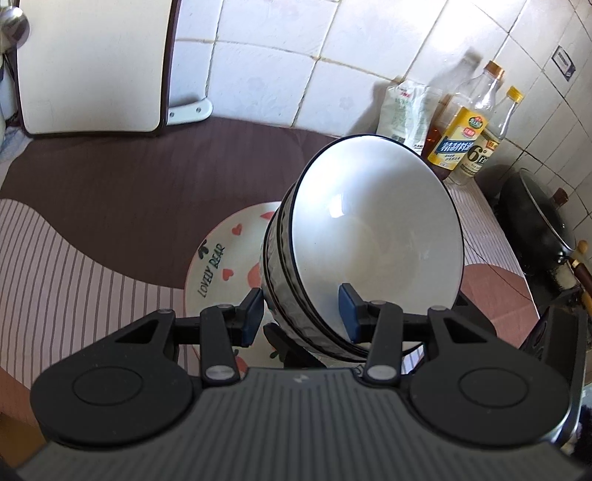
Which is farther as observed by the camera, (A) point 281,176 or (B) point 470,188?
(B) point 470,188

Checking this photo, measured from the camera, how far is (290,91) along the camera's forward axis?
15.73 inches

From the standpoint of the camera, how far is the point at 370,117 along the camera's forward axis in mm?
456

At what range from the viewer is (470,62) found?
13.95 inches

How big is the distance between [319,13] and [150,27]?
0.224 metres

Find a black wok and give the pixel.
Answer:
(537, 226)

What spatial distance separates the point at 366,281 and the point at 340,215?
4.8cm

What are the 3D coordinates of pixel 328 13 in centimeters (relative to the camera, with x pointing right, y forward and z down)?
(4.1, 29.4, -30.0)

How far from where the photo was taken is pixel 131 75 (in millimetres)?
270

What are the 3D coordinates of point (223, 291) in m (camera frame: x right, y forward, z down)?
(-0.065, 0.227, 0.053)

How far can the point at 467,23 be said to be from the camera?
0.953ft

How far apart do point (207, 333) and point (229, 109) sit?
0.410 m

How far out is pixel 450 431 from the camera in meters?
0.038

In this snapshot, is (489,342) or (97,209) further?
(97,209)

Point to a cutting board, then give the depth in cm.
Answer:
[93, 63], 23.7 cm

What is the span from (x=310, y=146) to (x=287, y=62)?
14.0 cm

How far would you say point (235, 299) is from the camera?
0.752 ft

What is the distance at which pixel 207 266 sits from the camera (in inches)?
8.68

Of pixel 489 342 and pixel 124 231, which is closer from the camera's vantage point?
pixel 489 342
